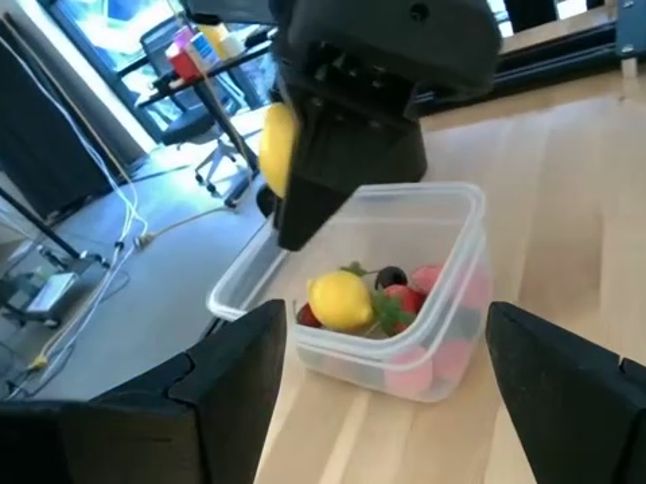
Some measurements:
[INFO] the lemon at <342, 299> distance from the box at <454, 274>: 0.08 meters
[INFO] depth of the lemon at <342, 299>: 0.28 meters
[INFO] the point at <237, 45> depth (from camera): 1.98 meters
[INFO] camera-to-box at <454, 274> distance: 0.23 meters
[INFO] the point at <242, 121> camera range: 3.44 meters
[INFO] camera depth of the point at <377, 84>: 0.17 meters
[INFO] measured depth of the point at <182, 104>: 3.22 meters
